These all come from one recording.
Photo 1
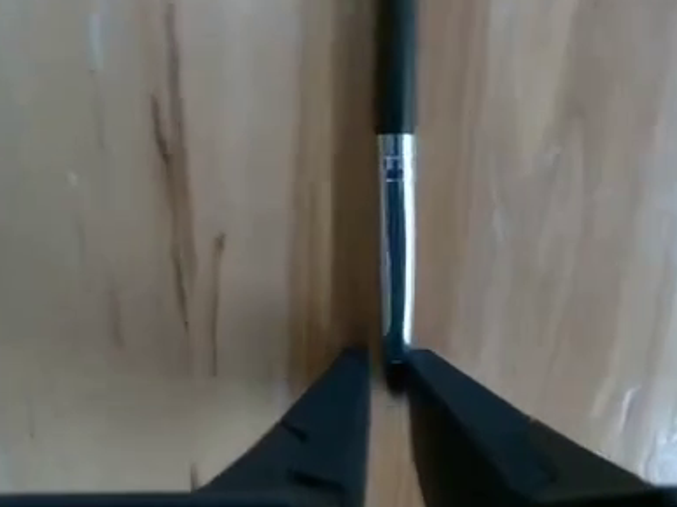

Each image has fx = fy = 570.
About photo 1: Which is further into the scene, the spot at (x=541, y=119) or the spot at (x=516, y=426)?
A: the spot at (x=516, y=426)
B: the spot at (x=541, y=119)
B
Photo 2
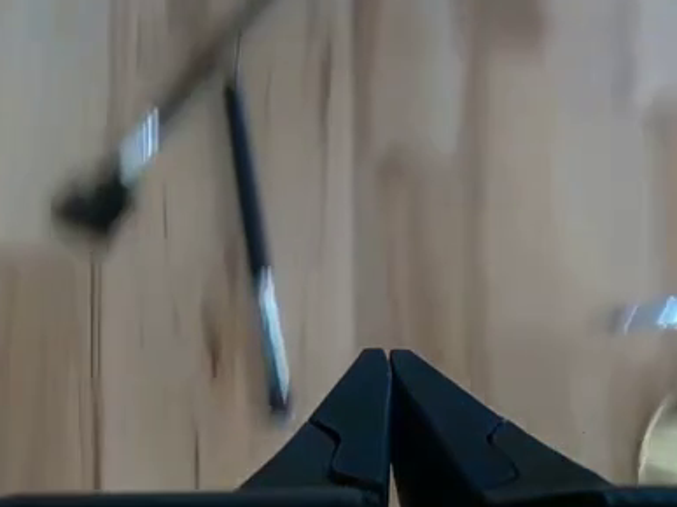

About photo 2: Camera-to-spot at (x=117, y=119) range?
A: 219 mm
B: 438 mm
A
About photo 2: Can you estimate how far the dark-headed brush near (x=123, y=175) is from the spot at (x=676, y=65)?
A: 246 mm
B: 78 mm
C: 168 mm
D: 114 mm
A
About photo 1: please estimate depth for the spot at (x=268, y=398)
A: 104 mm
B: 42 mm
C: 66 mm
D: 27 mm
A
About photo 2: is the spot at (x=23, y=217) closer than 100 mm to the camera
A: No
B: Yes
A
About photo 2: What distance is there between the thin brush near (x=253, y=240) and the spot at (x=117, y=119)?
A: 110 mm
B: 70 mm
B
